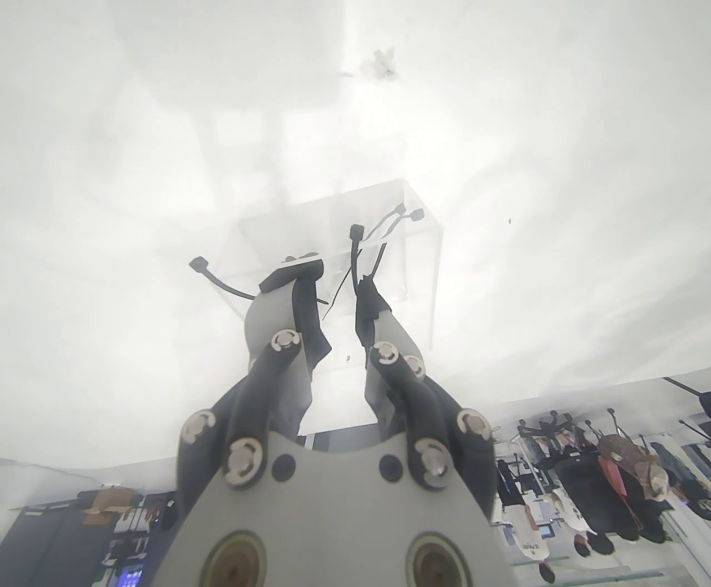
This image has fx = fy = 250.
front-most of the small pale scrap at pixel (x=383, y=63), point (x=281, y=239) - The small pale scrap at pixel (x=383, y=63).
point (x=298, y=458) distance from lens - 61 mm.
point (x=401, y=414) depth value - 71 mm.
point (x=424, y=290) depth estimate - 181 mm.
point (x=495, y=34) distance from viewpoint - 88 mm.
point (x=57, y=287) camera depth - 148 mm.
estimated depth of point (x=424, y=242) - 150 mm.
